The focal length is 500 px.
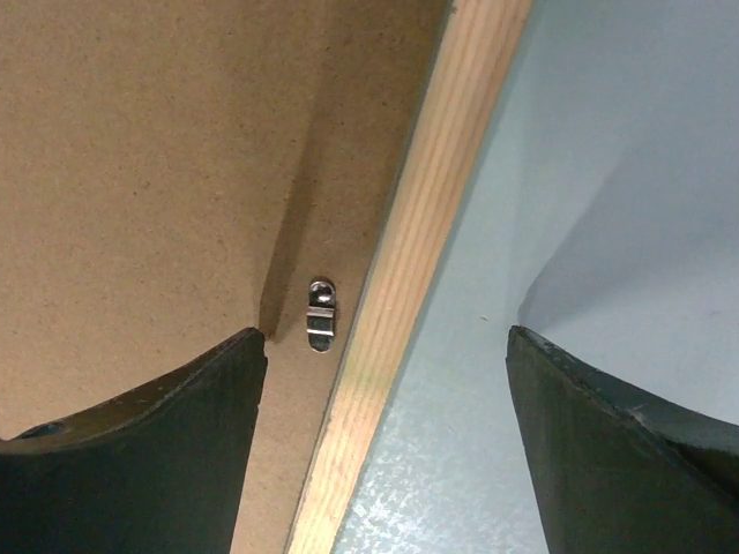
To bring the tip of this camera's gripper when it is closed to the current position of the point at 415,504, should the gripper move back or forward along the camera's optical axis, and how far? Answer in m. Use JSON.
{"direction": "forward", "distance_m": 0.042}

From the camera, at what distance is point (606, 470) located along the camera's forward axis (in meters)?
0.081

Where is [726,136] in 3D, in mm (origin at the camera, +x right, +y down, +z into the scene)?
(86, -34, 116)

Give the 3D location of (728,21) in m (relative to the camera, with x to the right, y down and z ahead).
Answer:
(0.079, -0.056, 0.106)

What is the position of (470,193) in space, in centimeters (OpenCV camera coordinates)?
(2.7, -2.3, 13.4)

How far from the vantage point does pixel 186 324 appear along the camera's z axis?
6.30 inches

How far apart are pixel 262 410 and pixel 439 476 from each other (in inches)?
2.73

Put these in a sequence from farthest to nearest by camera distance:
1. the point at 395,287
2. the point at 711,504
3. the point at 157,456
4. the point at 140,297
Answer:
the point at 140,297 → the point at 395,287 → the point at 157,456 → the point at 711,504

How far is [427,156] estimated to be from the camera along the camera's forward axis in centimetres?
11.6

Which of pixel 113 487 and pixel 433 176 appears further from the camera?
pixel 433 176

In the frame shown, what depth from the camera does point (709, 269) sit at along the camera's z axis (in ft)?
0.428

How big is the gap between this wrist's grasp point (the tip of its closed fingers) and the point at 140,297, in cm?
7.8

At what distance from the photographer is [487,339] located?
153mm

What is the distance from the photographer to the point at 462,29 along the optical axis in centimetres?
10.4

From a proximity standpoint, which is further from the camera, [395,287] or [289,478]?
[289,478]

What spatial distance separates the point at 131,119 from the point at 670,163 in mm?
140

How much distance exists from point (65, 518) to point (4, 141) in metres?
0.126

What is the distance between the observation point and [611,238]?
132 mm

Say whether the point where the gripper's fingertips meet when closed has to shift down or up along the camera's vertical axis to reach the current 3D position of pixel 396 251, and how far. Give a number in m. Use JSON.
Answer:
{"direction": "up", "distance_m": 0.024}

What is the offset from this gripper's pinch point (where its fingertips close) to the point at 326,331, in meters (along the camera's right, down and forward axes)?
(-0.018, -0.001, 0.000)

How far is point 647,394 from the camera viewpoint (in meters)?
0.091

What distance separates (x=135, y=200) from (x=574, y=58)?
12.2 centimetres

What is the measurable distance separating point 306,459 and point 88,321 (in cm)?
8.8

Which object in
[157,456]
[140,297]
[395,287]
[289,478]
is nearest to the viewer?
[157,456]

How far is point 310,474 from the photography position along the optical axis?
17.7cm

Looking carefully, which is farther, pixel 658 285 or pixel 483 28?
pixel 658 285

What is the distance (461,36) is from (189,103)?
70mm
